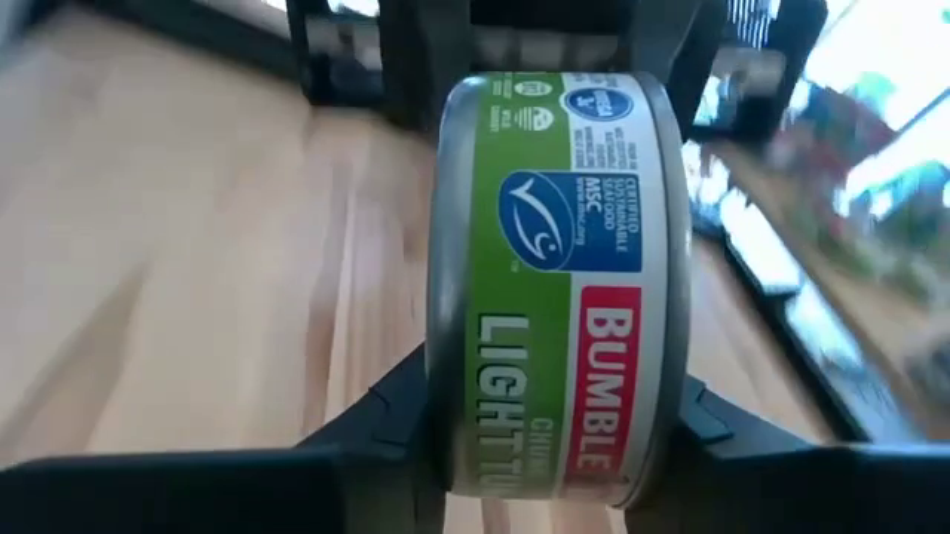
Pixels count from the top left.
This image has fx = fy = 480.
Which is longer in reality, the tin located at (558, 312) or the blue label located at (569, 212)?
[1] the blue label
[2] the tin
=> [2] the tin
On the screen, to get to the blue label, which vertical direction does the tin located at (558, 312) need to take?
[1] down
[2] up
=> [2] up
